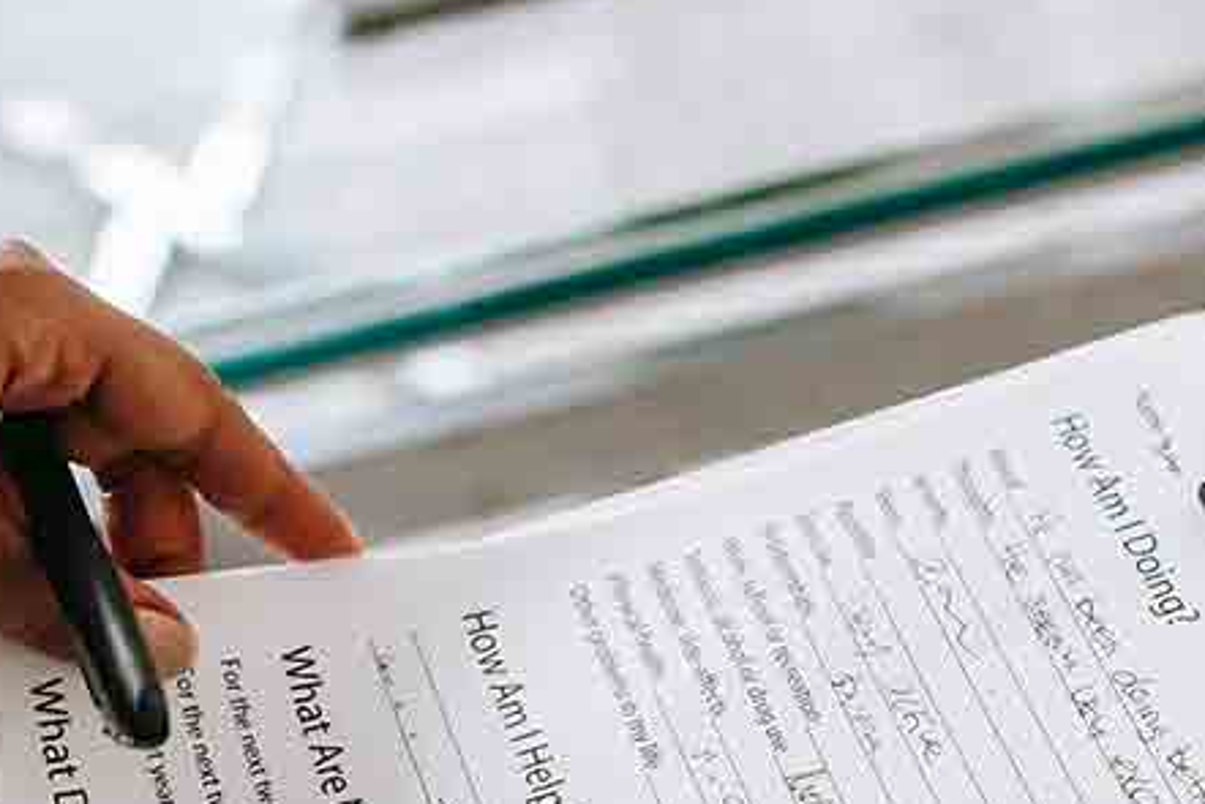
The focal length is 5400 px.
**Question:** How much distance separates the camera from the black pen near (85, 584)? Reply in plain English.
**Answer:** The black pen near (85, 584) appears at a camera distance of 122.7 cm.

